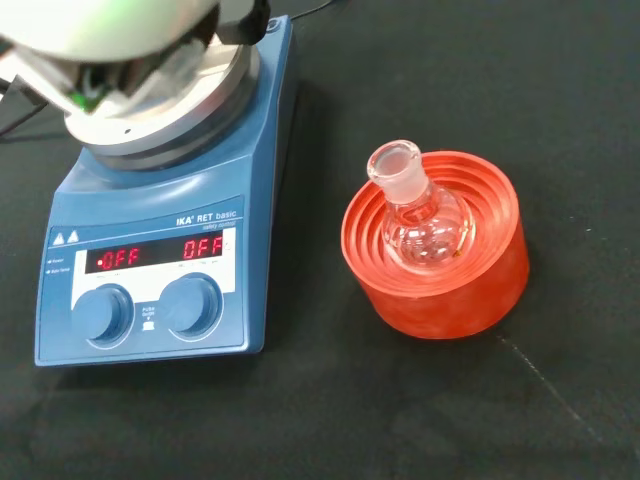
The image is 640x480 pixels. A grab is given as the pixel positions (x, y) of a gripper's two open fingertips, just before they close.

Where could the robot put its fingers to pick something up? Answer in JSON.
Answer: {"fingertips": [[169, 349], [208, 263]]}

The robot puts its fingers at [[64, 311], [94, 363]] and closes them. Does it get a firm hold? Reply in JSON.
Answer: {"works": false, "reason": "slips"}

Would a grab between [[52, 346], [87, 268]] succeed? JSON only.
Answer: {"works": false, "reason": "misses"}

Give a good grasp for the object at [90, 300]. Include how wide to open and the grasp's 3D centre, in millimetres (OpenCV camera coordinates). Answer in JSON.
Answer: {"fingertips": [[84, 357], [116, 275]], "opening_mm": 52, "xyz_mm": [-136, 46, 378]}

